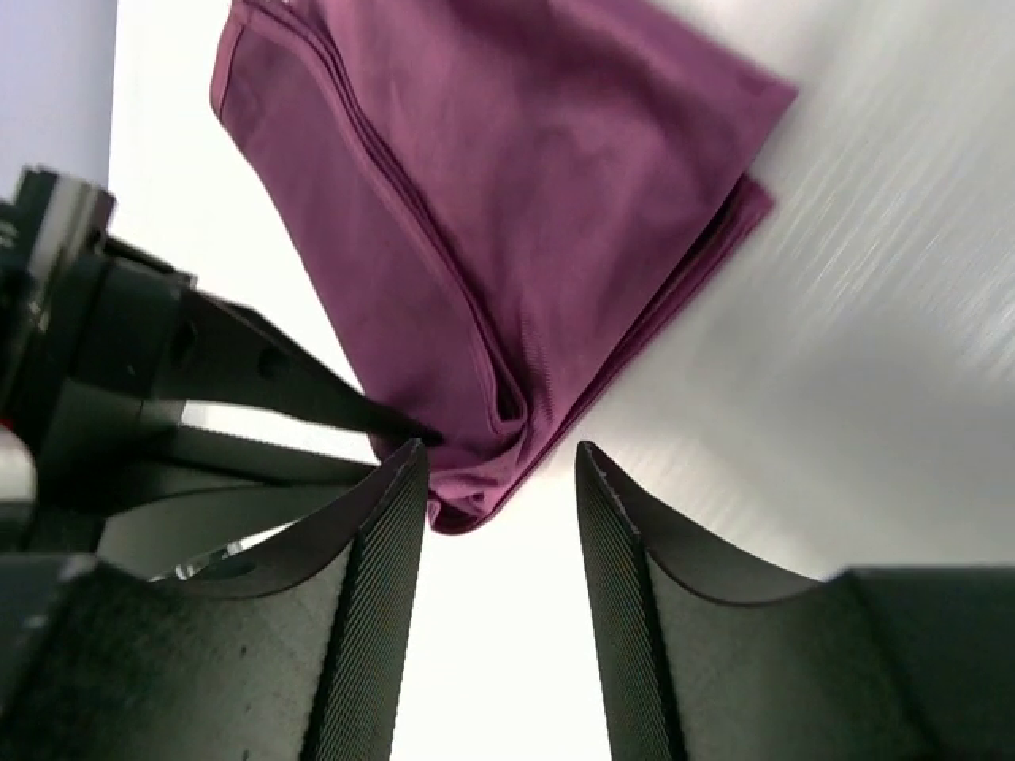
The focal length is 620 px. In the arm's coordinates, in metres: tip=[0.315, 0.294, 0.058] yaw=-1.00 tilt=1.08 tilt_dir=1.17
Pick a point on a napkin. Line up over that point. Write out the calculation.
Napkin: at (508, 192)
Going straight down, the gripper lands at: (609, 437)
Gap right in the image ≈ -0.034 m
Gap up in the image ≈ 0.074 m
Image right, in the arm's axes = (cos(yaw), sin(yaw)) = (cos(-1.00), sin(-1.00)) = (0.540, -0.841)
Image up, in the arm's axes = (-sin(yaw), cos(yaw)) = (0.841, 0.540)
Move = gap right × image right + gap up × image up = -0.034 × (0.540, -0.841) + 0.074 × (0.841, 0.540) = (0.044, 0.069) m
Goal = tip + move = (0.315, 0.294) + (0.044, 0.069) = (0.359, 0.363) m
Length of the move = √(0.044² + 0.069²) = 0.082 m
Lined up before moving (within 0.02 m)? 0.082 ≥ 0.02, so no
